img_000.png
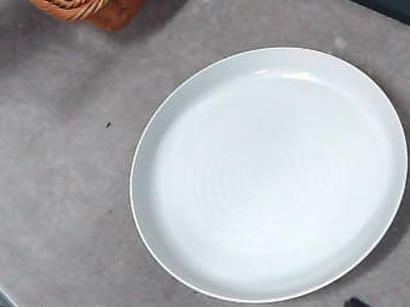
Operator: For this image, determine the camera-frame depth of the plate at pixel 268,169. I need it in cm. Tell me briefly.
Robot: Roughly 38 cm from the viewpoint.
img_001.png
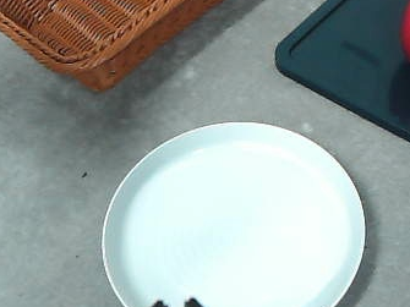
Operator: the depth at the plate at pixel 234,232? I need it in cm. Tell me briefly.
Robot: Roughly 40 cm.
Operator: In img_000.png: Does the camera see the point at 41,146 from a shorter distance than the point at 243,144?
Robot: No
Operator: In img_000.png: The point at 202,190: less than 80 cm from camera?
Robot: Yes
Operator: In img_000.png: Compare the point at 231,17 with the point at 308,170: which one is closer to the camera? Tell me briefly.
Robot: Closer: the point at 308,170
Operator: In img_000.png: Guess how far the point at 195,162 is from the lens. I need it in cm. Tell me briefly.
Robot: It's 40 cm away.
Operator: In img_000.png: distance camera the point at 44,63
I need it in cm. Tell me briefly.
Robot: Looks like 51 cm.
